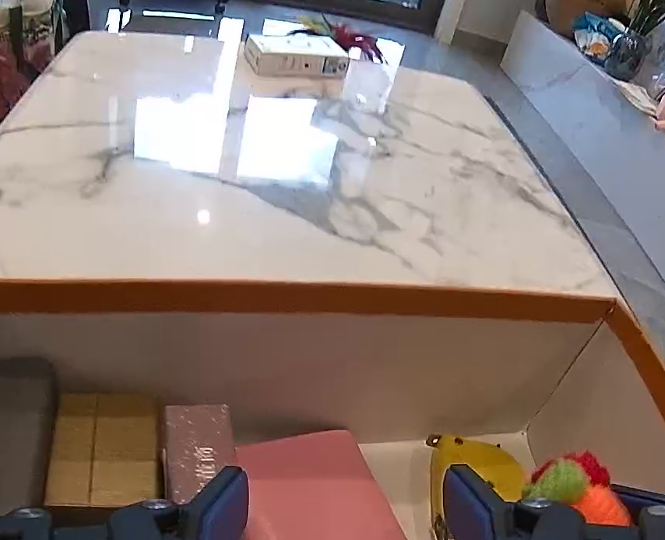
is there a tan box here
(Y/N)
Y.
Report the depth value at the point at (471, 33).
251.8 cm.
Range to the point at (22, 452)?
17.5 cm.
Point to the maroon box, then give the depth in centimetres. Not visible? Then just say null.
(195, 447), 18.4 cm
The point at (241, 240) and the grey case: which is further from the camera? Not visible? Then just say null.
The point at (241, 240).
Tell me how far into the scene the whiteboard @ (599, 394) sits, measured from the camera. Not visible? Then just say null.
null
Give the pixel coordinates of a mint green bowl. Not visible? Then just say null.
null
